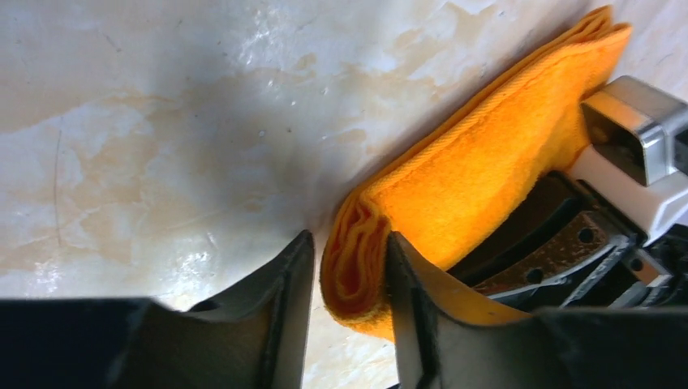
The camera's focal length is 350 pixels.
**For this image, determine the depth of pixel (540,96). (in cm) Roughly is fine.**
Approximately 16cm.

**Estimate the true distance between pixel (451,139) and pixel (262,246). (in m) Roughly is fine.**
Approximately 0.09m.

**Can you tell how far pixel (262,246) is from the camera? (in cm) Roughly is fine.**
Approximately 14cm.

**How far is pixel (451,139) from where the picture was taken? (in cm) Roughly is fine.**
Approximately 15cm.

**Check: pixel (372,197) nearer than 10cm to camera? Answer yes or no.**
No.

